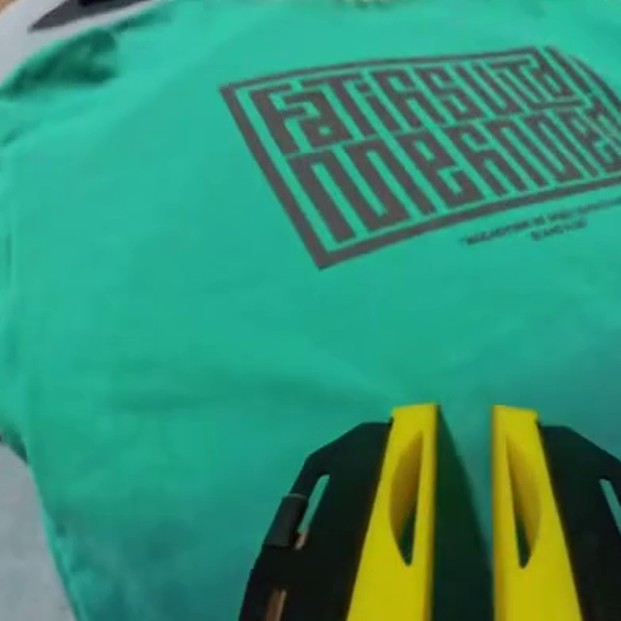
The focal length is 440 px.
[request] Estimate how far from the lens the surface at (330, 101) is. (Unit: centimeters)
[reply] Roughly 27.7 centimeters from the viewpoint.
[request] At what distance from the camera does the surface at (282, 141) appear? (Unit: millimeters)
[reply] Approximately 259 millimeters.
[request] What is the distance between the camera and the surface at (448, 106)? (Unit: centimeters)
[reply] Estimated at 28.0 centimeters.
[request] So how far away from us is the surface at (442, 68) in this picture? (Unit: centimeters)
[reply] Maybe 30.2 centimeters.
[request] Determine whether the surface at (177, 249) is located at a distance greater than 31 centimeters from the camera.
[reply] No.
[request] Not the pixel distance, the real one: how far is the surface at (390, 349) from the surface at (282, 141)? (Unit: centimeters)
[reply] 14.2 centimeters or so.
